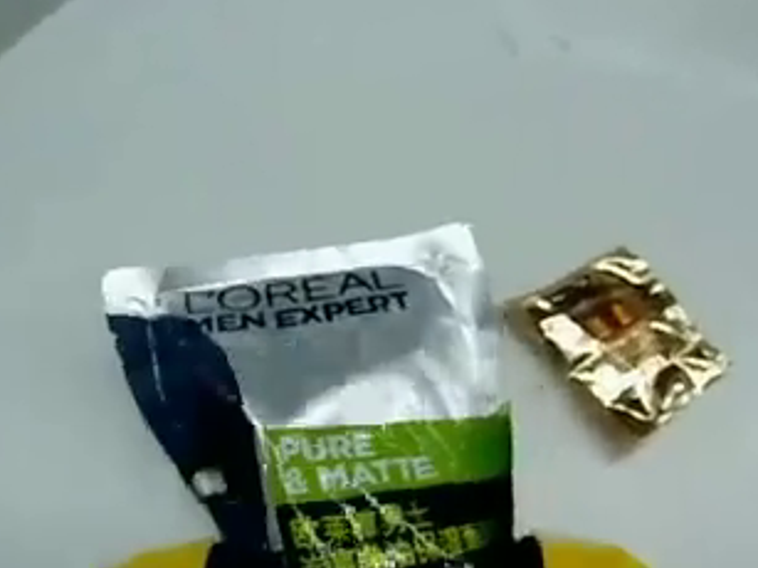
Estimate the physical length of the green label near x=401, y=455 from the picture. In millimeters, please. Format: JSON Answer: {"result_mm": 55}
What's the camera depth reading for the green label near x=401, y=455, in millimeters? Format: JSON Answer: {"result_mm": 112}
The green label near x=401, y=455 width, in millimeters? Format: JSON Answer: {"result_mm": 14}
